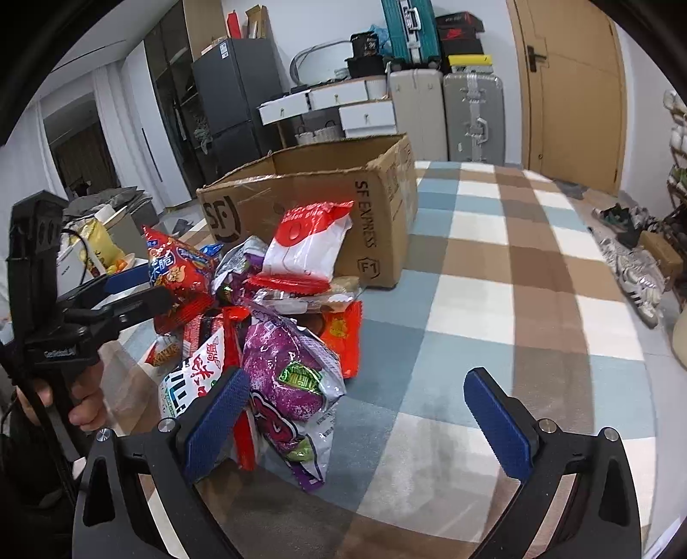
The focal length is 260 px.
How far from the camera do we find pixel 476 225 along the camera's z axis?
0.289m

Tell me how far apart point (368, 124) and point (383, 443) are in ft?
6.346

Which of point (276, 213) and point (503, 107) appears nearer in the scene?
point (276, 213)

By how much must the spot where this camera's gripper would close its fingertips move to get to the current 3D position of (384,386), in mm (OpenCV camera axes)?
(18, 21, 35)

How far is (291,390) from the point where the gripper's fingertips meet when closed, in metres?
0.035

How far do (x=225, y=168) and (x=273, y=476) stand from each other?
2.816 m

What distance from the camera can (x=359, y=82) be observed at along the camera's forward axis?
1368 mm

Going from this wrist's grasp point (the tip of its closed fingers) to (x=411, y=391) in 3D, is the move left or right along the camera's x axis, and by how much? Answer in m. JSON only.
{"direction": "right", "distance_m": 0.035}

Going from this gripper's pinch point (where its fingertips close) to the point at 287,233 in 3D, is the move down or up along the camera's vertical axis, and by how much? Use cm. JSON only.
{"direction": "up", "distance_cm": 8.3}

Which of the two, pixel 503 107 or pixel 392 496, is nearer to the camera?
pixel 392 496

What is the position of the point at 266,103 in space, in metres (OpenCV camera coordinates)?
(-0.729, -1.596, 1.637)

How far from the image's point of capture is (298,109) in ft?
5.254

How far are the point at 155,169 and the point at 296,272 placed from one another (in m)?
4.057

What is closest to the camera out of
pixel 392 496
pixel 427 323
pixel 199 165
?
pixel 392 496

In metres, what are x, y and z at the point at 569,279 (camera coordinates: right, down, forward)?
(0.210, -0.018, 0.196)

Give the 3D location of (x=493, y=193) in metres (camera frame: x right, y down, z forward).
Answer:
(0.218, -0.166, 0.354)

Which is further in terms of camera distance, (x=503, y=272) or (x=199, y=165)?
(x=199, y=165)

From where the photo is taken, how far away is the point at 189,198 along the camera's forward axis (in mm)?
2804

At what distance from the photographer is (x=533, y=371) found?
0.479 ft

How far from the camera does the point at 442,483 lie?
0.112 meters

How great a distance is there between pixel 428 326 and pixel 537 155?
7.654 feet

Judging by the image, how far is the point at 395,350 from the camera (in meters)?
0.184

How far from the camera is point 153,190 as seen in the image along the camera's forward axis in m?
2.758

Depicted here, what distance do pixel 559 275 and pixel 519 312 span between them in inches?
3.13

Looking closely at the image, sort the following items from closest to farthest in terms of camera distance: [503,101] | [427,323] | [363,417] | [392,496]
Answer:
[392,496], [363,417], [427,323], [503,101]

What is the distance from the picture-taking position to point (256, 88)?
1.640m

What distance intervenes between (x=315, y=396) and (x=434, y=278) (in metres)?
0.157
